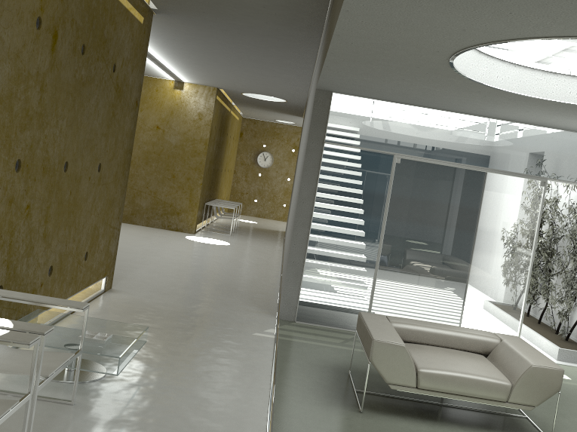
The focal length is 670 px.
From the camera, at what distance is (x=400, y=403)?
5.45 meters

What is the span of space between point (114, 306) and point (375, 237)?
3.01 metres

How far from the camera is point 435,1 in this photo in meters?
3.43

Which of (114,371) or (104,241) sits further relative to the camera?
(104,241)

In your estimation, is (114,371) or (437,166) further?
(437,166)

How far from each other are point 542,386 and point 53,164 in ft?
13.7

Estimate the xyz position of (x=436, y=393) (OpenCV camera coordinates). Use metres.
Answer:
(1.11, 1.34, 5.07)

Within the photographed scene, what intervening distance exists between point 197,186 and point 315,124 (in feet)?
24.8

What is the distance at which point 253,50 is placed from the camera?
9306 millimetres

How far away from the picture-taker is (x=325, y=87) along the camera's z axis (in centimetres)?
736

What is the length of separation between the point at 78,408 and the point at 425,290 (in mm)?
4514

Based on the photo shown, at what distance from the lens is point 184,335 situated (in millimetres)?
6452

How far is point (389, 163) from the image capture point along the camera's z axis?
7697 millimetres

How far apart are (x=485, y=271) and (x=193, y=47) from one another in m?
5.30

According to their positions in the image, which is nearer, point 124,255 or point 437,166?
point 437,166

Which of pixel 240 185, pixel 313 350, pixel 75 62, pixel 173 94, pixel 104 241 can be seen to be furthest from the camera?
pixel 240 185

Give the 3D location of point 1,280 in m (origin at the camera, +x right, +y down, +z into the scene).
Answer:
(-2.02, 0.46, 4.75)

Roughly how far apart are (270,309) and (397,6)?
5246 millimetres

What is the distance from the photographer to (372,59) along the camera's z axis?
5.28 meters

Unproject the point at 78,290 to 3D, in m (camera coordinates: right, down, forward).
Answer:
(-2.08, 0.74, 6.68)

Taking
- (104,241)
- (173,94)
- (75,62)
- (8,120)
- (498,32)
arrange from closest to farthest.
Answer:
(498,32), (8,120), (75,62), (104,241), (173,94)

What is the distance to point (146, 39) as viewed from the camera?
7.71m

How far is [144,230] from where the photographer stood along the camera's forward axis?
14220 mm
